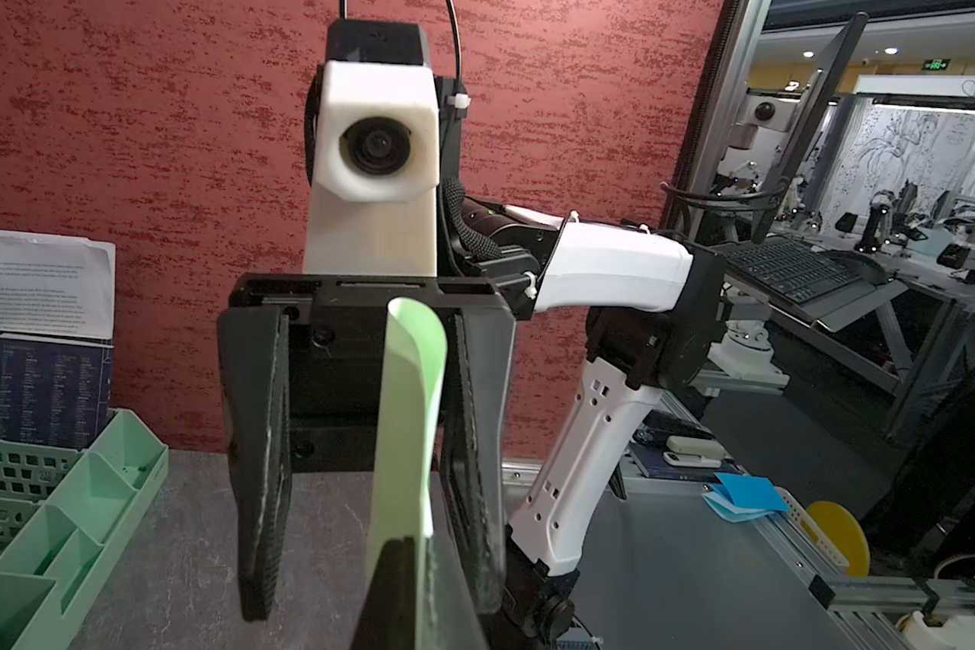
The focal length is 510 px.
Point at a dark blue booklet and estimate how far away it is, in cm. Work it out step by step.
Pixel: (49, 371)
Opposite edges: (45, 444), (55, 335)
Size in the image = sqrt((55 - 45)^2 + (444 - 335)^2) = 109 px
Physical size ≈ 13.0 cm
Distance = focal length * physical size / size in the image = 510 * 13.0 / 109 = 60.8 cm
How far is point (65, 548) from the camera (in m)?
0.536
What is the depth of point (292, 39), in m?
0.639
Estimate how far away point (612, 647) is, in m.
0.598
